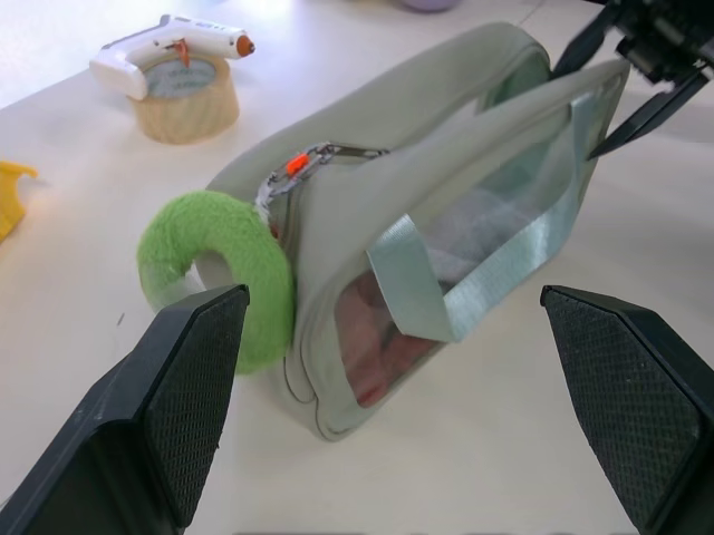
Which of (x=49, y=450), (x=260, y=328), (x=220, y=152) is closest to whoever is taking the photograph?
(x=49, y=450)

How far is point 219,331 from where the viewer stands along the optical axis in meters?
0.084

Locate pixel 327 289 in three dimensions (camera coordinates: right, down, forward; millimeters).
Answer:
(-12, 8, 174)

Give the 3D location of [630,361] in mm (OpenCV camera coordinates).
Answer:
(45, 15, 72)

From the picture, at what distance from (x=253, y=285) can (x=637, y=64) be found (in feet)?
0.875

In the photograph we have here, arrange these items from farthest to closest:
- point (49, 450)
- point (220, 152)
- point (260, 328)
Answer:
point (220, 152), point (260, 328), point (49, 450)

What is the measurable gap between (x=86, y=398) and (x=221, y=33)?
476 mm

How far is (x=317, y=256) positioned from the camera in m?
0.177

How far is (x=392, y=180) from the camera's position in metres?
0.186

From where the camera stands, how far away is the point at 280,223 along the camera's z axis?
0.182m

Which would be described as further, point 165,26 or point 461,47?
point 165,26

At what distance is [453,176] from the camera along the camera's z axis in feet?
0.632

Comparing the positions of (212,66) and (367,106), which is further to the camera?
(212,66)

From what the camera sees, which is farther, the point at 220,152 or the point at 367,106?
the point at 220,152

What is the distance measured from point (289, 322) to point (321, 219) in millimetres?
44

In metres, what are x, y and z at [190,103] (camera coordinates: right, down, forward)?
(-0.165, -0.165, 0.431)

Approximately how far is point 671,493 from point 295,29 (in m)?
0.674

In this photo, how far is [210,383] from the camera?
7.8 cm

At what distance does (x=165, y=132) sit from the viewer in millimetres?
446

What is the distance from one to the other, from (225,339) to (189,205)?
10.1cm

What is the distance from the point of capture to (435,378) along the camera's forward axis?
28.4 cm

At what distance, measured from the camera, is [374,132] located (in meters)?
0.223

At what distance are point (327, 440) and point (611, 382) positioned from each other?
8.41 inches
